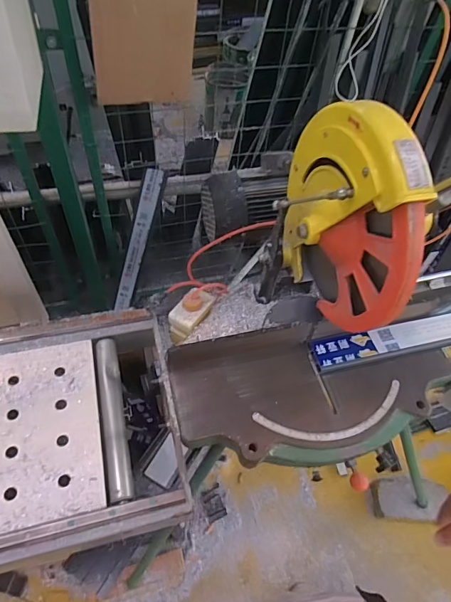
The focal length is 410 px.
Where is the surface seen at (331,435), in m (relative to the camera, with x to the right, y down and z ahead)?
(0.188, 0.239, 0.721)

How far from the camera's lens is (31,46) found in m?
0.612

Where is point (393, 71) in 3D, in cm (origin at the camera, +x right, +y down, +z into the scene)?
(44.9, -61.5, 109.1)

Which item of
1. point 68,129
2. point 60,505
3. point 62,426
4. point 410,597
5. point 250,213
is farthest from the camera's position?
point 410,597

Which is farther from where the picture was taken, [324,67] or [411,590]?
[411,590]

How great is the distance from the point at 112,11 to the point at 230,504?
1.387 m

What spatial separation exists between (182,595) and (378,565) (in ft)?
2.015

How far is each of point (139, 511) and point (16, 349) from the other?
38.5 centimetres

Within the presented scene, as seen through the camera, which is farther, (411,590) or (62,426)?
(411,590)

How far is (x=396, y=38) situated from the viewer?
103.5 cm

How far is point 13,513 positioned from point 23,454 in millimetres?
89

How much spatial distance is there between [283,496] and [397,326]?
801 mm

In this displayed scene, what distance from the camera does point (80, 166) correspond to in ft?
3.610

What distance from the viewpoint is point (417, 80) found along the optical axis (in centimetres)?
113.1

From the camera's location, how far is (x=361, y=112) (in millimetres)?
491

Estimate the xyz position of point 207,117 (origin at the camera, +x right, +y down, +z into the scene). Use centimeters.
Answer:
(-10.9, -109.9, 244.3)

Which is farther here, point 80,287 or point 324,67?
point 80,287

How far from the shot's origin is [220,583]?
4.039 feet

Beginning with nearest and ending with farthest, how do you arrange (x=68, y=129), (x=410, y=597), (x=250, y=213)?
(x=250, y=213) < (x=68, y=129) < (x=410, y=597)

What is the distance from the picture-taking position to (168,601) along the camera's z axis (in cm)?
118.2

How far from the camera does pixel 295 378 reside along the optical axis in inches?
30.52

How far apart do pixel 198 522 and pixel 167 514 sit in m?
0.768

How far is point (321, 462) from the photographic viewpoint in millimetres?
711
